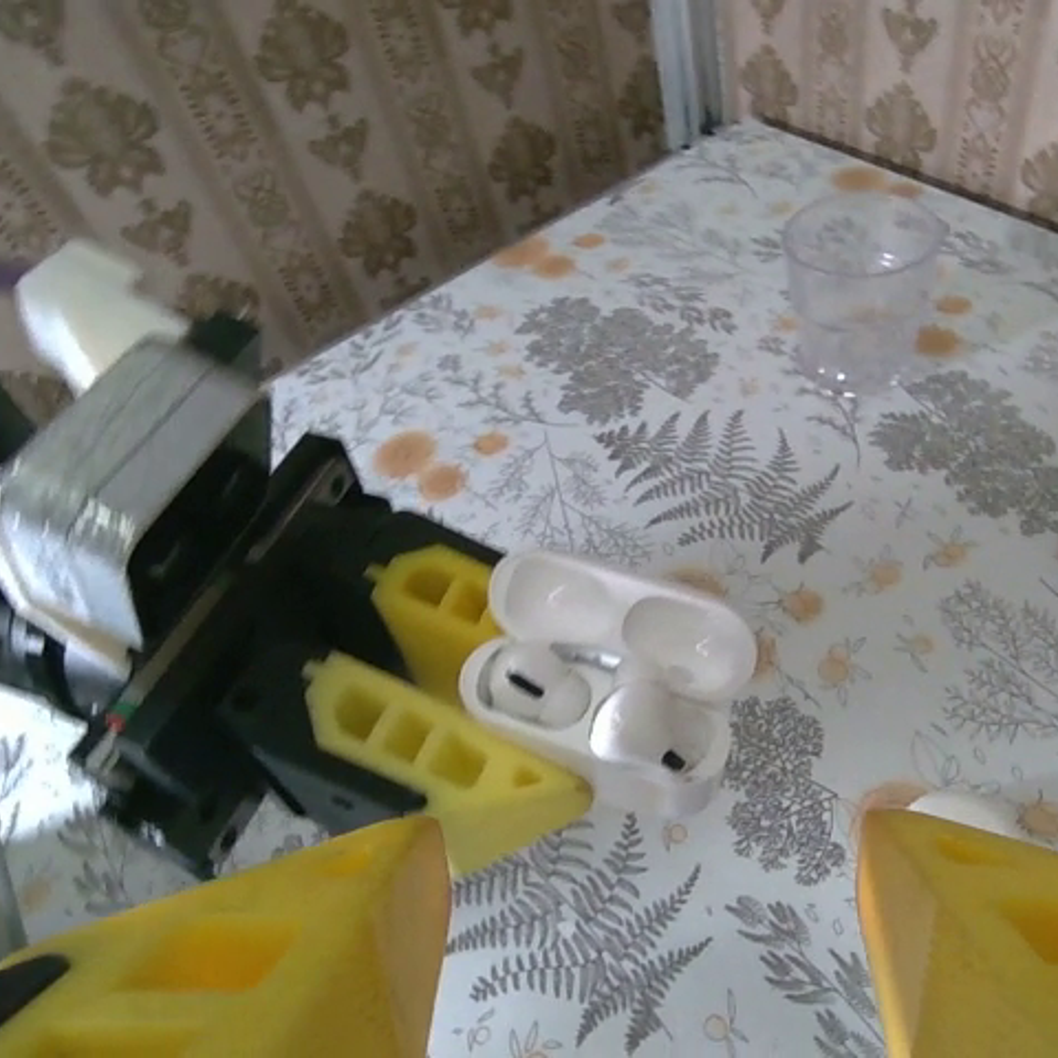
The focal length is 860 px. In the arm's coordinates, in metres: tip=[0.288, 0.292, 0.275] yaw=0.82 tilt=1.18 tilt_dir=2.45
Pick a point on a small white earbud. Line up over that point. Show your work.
Small white earbud: at (532, 684)
Spot straight below the gripper: below the image
Offset right in the image ≈ -0.032 m
Offset up in the image ≈ 0.059 m
Image right, in the arm's axes = (cos(yaw), sin(yaw)) = (cos(0.82), sin(0.82)) = (0.682, 0.731)
Image up, in the arm's axes = (-sin(yaw), cos(yaw)) = (-0.731, 0.682)
Move = offset right × image right + offset up × image up = -0.032 × (0.682, 0.731) + 0.059 × (-0.731, 0.682) = (-0.065, 0.017) m
Target = tip + move = (0.288, 0.292) + (-0.065, 0.017) = (0.223, 0.309) m
Distance to move = √((-0.065)² + 0.017²) = 0.067 m
Lined up before the move (within 0.02 m)? 0.067 ≥ 0.02, so no
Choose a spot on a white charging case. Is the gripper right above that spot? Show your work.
White charging case: at (673, 633)
Spot straight below the gripper: below the image
Offset right in the image ≈ -0.003 m
Offset up in the image ≈ 0.069 m
Image right, in the arm's axes = (cos(yaw), sin(yaw)) = (cos(0.82), sin(0.82)) = (0.682, 0.731)
Image up, in the arm's axes = (-sin(yaw), cos(yaw)) = (-0.731, 0.682)
Move = offset right × image right + offset up × image up = -0.003 × (0.682, 0.731) + 0.069 × (-0.731, 0.682) = (-0.052, 0.045) m
Target = tip + move = (0.288, 0.292) + (-0.052, 0.045) = (0.236, 0.337) m
Distance to move = √((-0.052)² + 0.045²) = 0.069 m
Lined up (within 0.02 m)? 0.069 ≥ 0.02, so no
